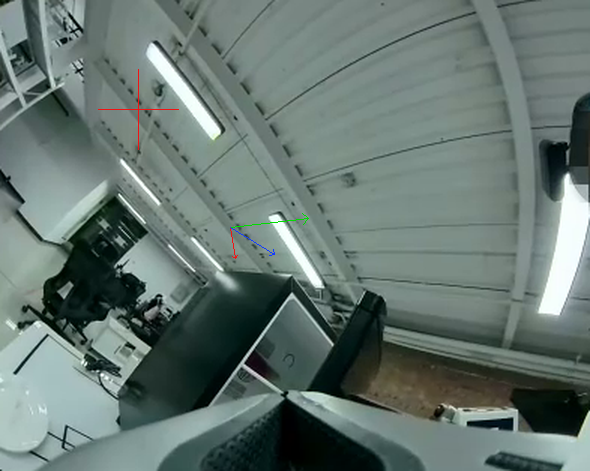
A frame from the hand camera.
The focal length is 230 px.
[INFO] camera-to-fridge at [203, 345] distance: 38 cm
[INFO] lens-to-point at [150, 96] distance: 282 cm
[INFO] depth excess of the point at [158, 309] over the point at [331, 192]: 140 cm
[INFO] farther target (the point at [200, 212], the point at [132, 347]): the point at [200, 212]
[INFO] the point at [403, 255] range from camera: 243 cm
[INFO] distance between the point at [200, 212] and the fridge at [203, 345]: 425 cm
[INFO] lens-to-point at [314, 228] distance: 271 cm
